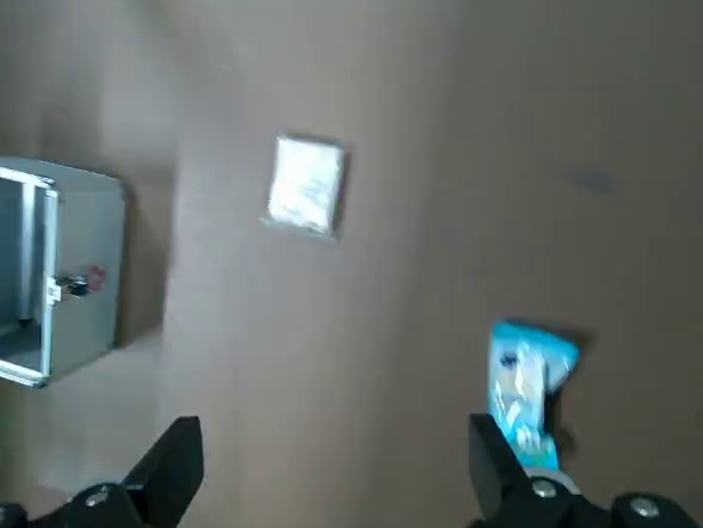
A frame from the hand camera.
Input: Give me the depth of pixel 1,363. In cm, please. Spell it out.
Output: Fifty-six centimetres.
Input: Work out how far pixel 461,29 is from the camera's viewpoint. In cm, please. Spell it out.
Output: Forty-eight centimetres.
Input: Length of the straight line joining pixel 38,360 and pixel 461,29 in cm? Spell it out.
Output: Sixty-four centimetres.
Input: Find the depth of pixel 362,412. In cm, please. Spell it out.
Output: Sixty centimetres.
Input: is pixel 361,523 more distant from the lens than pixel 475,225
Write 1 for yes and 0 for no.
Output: 1
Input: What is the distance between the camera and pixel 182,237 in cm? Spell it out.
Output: Sixty-one centimetres.
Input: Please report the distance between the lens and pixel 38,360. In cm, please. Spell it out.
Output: Fifty-nine centimetres.
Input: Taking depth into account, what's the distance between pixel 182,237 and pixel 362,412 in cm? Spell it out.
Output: Thirty-three centimetres.
